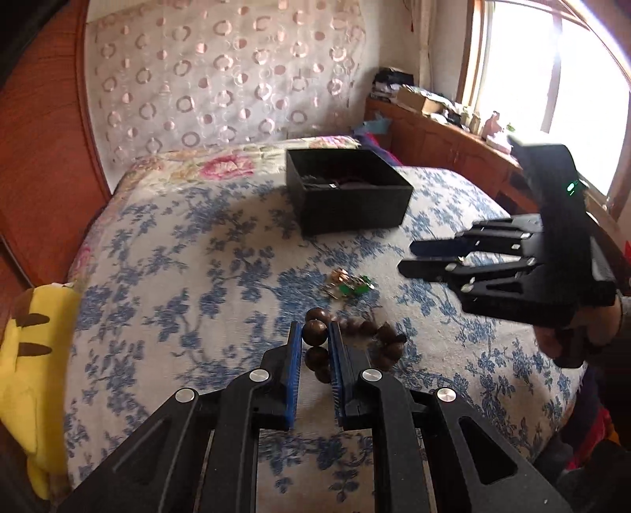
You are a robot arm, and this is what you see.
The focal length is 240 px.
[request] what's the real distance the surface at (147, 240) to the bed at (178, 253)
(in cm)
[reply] 6.0 cm
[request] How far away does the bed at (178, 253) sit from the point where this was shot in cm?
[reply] 23.5 cm
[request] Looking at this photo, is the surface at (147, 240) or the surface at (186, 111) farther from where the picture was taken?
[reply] The surface at (186, 111)
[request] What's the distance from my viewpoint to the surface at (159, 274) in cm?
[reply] 21.3 cm
